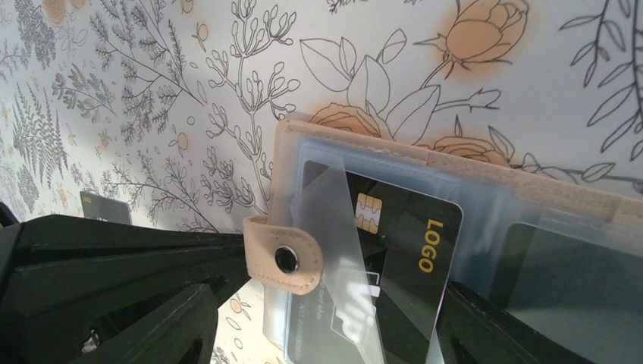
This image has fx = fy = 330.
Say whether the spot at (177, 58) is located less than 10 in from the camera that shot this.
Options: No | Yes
Yes
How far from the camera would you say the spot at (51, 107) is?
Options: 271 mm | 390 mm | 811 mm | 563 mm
271 mm
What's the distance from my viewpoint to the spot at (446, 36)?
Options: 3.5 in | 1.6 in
3.5 in
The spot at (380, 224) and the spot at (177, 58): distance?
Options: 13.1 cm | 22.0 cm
13.1 cm
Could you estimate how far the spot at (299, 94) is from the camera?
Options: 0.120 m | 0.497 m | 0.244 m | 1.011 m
0.120 m
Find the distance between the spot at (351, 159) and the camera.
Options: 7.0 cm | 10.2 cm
10.2 cm
